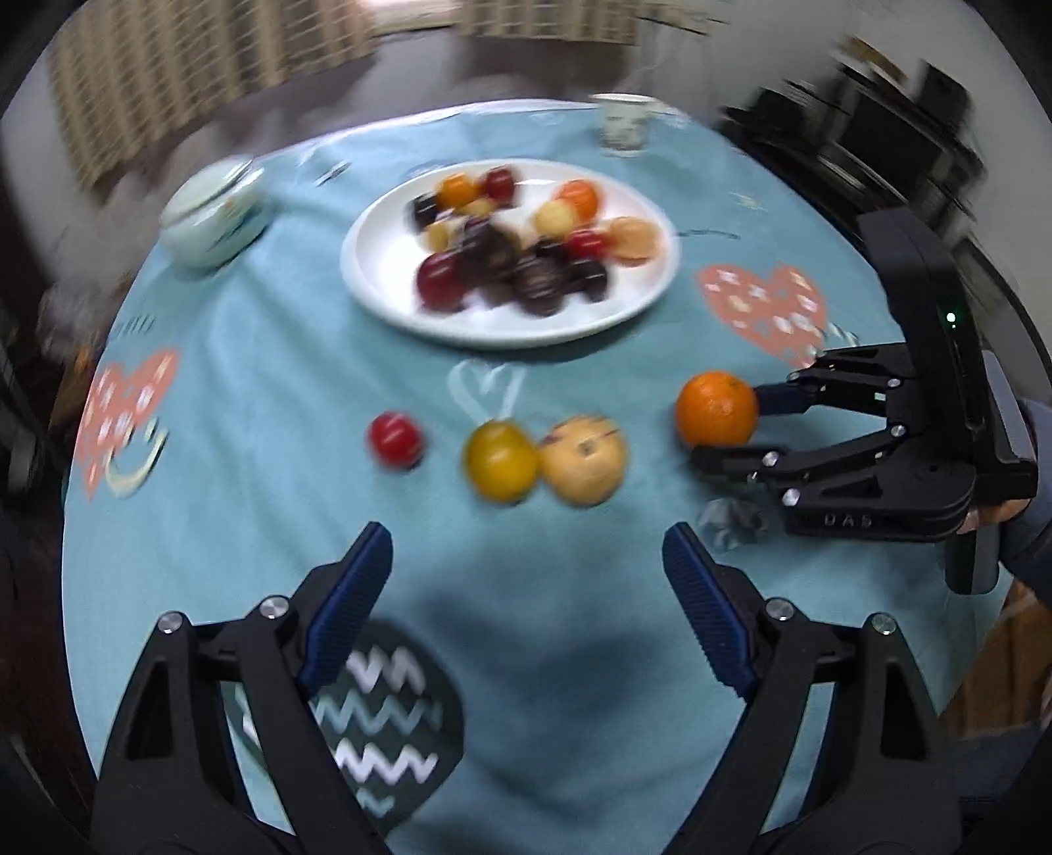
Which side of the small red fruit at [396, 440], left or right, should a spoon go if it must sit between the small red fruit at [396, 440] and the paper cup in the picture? right
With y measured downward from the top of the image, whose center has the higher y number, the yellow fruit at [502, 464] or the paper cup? the yellow fruit
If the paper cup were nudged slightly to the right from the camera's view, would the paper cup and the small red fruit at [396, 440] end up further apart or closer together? further apart
